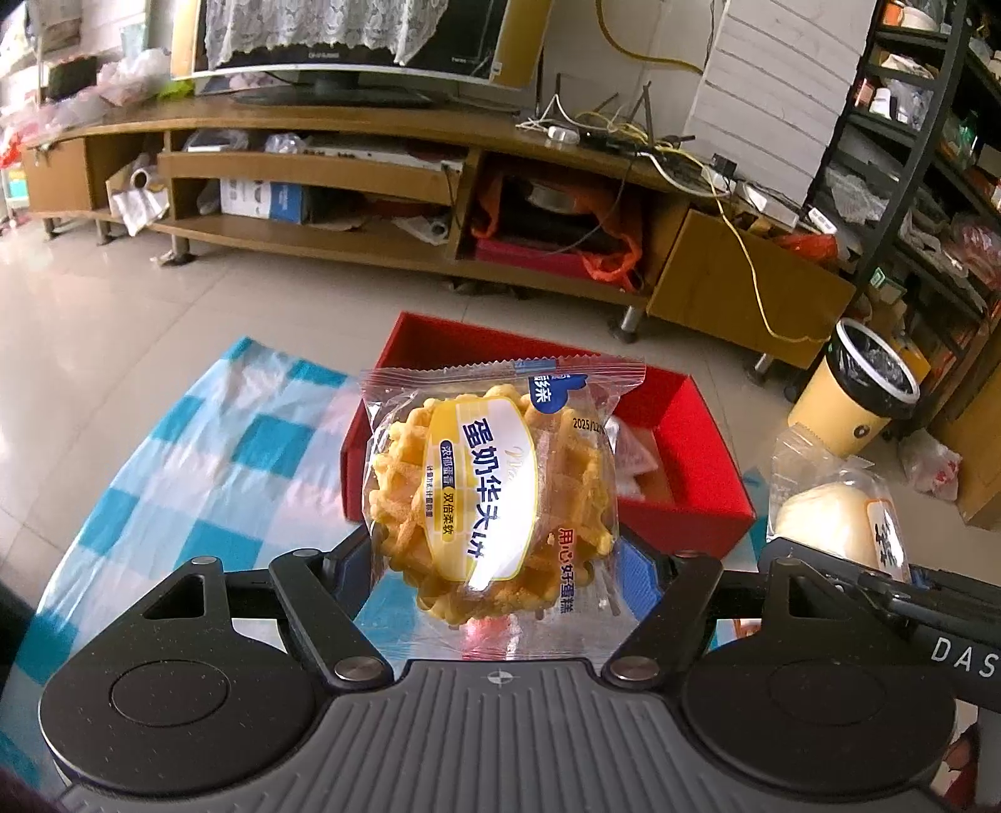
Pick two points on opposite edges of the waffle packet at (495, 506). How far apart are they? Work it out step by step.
True size ≈ 7.7 cm
Edge pixels: (363, 508), (616, 505)
Size in pixels = √((616 - 363)² + (508 - 505)²) = 253 px
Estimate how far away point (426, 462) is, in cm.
13.5
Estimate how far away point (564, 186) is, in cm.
81.3
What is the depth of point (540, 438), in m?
0.137
